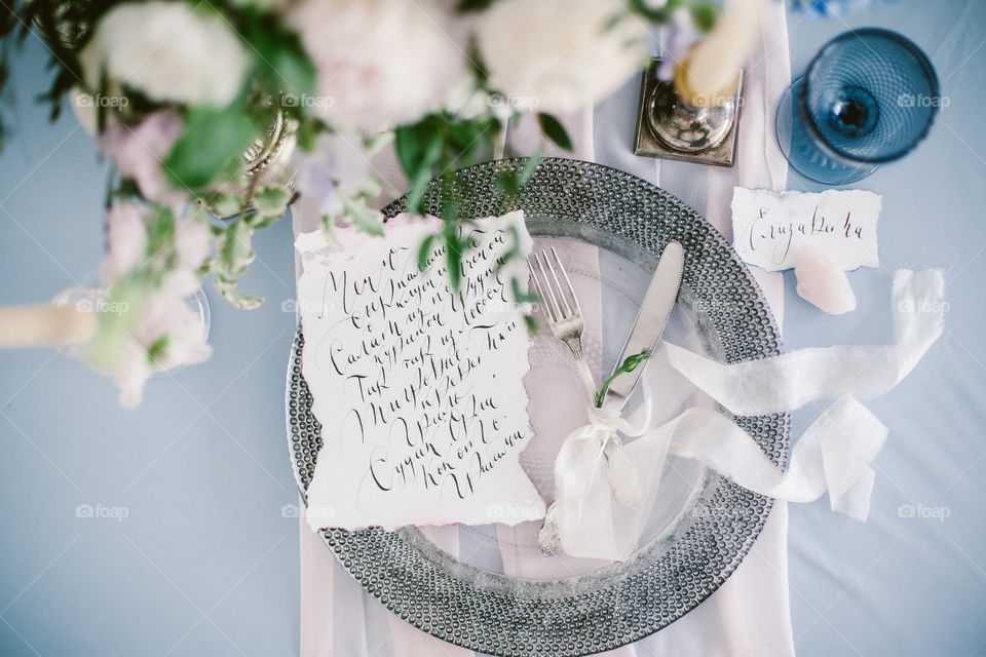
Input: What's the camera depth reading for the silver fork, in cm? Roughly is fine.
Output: 51 cm
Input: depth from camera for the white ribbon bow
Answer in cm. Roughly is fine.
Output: 50 cm
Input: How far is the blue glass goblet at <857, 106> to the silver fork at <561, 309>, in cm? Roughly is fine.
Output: 23 cm
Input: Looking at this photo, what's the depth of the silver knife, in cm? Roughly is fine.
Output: 51 cm
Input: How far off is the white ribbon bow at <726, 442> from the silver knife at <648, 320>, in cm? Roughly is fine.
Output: 9 cm
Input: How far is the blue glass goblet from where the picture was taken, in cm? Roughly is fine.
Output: 51 cm
